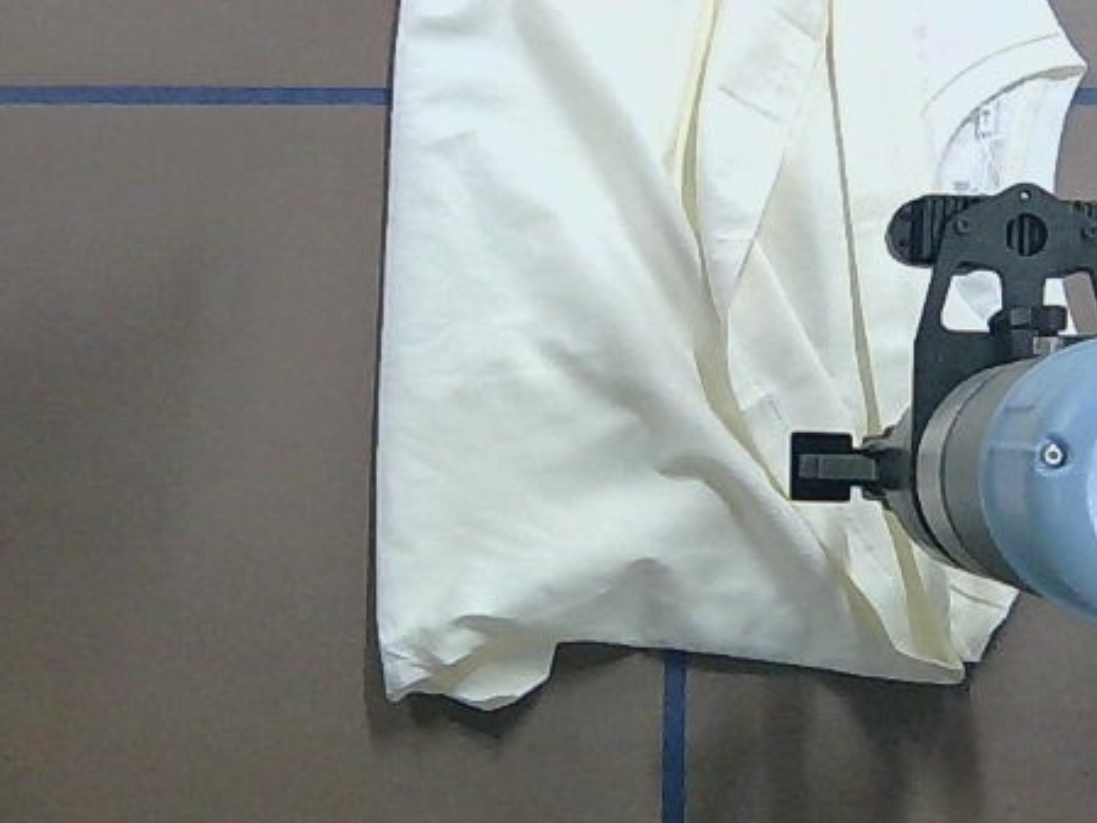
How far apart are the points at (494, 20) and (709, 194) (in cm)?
15.6
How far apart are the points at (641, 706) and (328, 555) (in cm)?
16.5
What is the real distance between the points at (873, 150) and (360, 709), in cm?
37.1
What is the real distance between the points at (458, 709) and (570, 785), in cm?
6.3
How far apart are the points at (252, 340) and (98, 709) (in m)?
0.188
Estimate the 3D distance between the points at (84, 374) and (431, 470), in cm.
18.4
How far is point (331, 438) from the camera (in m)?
0.831
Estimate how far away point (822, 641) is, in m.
0.790
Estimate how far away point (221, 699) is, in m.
0.789
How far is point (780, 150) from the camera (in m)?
0.865
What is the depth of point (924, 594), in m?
0.783
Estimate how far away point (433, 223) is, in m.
0.856
